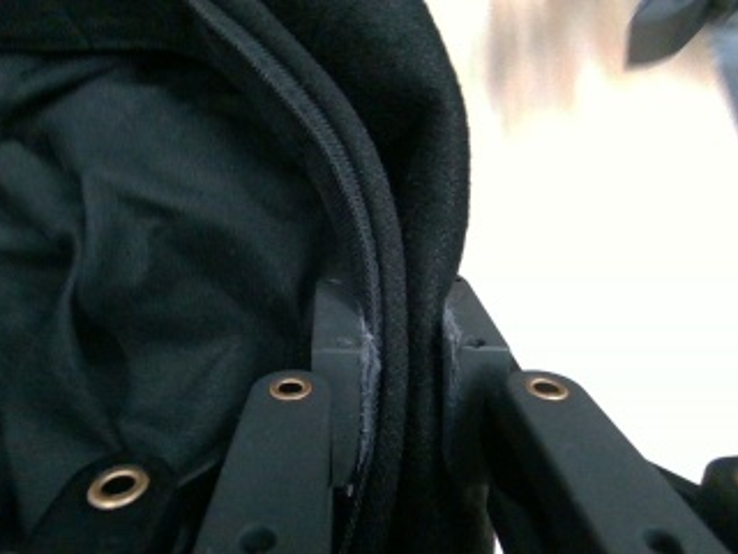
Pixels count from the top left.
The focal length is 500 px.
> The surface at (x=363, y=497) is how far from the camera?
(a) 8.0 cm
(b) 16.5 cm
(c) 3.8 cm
a
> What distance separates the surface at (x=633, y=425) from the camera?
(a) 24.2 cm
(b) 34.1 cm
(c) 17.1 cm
c
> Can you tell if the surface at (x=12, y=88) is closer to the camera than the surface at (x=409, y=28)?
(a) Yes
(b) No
b
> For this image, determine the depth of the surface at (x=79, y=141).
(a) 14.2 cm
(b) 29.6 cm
a
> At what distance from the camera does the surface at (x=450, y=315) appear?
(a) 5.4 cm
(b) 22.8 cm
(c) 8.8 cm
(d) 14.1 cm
c
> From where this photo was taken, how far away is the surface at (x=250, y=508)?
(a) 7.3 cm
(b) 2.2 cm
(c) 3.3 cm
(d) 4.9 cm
d
